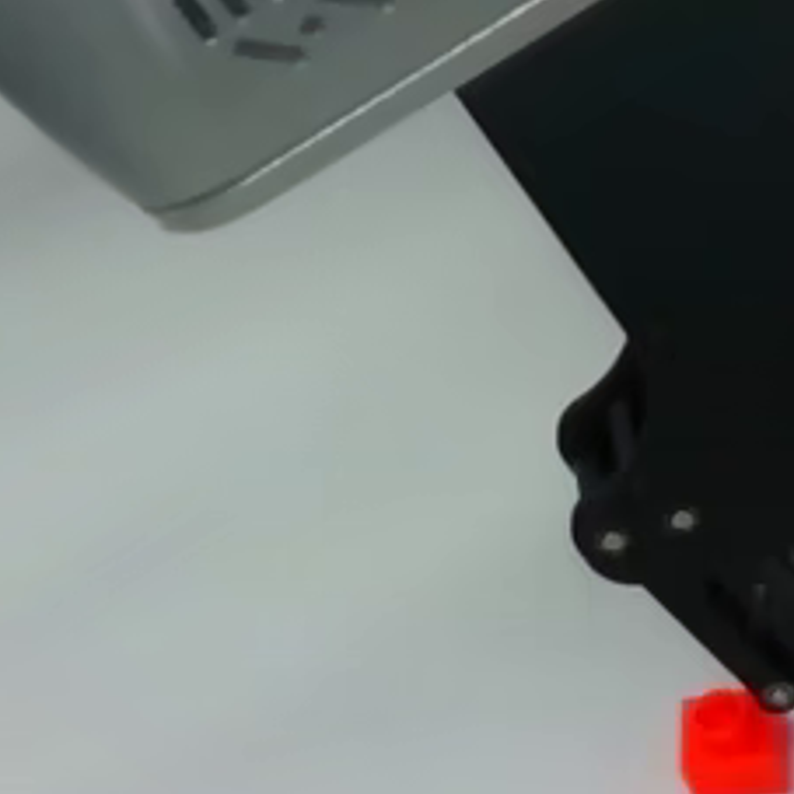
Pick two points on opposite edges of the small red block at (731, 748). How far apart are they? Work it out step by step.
Actual size: about 1.7 cm
Edge pixels: (680, 748), (788, 748)
Size in the image = 788 - 680 = 108 px
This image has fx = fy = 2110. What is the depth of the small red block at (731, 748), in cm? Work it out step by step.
Depth = focal length * actual size / size in the image = 2110 * 1.7 / 108 = 33.2 cm
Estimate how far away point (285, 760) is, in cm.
39.5
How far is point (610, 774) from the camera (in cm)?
35.7
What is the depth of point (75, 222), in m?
0.592
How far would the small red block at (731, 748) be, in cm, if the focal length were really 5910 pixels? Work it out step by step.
Depth = focal length * actual size / size in the image = 5910 * 1.7 / 108 = 93.0 cm
